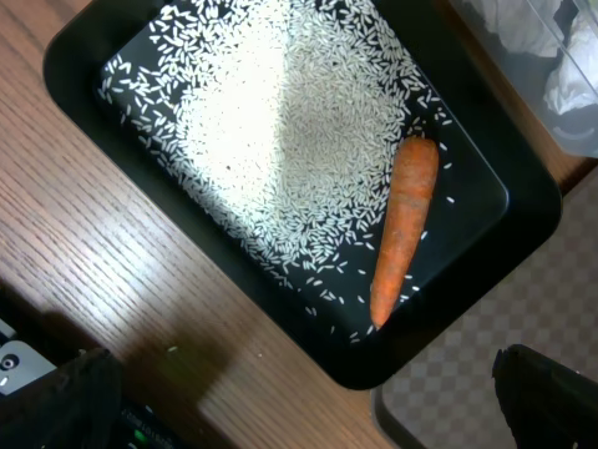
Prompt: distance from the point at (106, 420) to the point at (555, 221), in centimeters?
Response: 26.7

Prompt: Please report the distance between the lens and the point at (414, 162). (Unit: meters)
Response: 0.248

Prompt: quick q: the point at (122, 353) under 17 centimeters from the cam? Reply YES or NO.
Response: NO.

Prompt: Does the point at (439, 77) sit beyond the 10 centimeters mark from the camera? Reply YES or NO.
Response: YES.

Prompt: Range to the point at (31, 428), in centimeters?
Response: 6.7

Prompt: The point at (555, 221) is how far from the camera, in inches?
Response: 10.0

